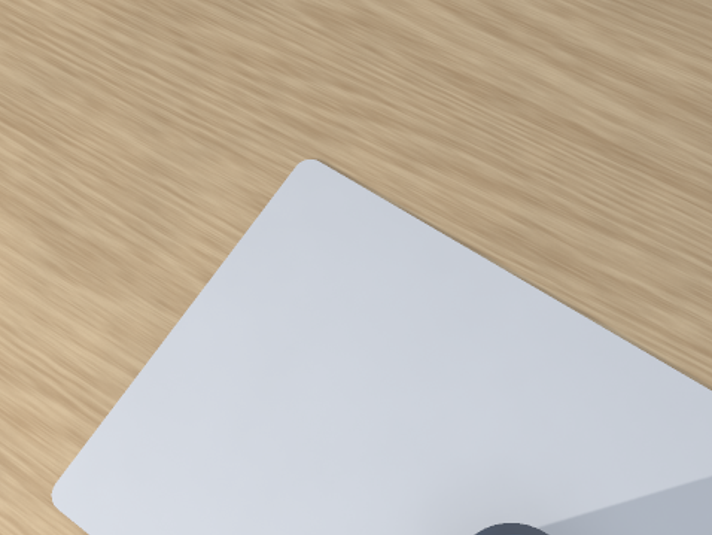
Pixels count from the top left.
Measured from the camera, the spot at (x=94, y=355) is 441 mm away.
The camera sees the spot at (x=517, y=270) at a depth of 429 mm.
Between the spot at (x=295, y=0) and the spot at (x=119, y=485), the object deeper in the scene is the spot at (x=295, y=0).
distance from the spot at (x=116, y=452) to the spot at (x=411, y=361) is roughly 139 mm
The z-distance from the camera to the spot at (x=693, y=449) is 390 mm.
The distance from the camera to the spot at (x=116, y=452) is 421 mm.
